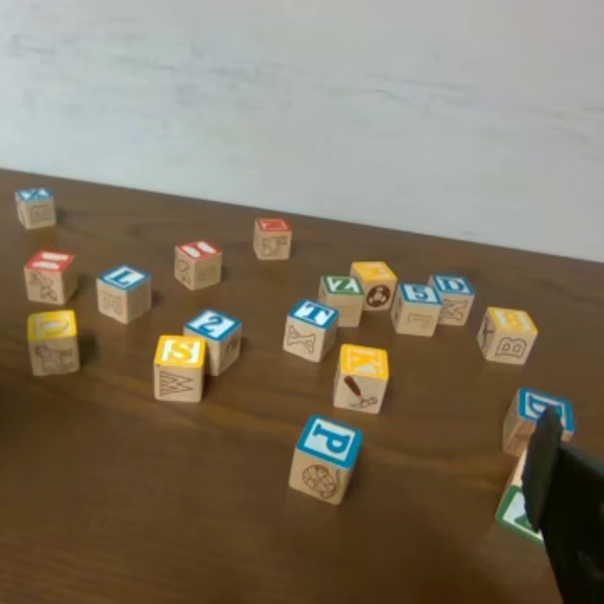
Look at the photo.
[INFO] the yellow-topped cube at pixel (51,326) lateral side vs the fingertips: left
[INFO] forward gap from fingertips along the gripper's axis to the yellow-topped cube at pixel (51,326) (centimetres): 24.2
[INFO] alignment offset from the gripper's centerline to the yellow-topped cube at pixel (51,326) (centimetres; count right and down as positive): (-13.1, 9.1)
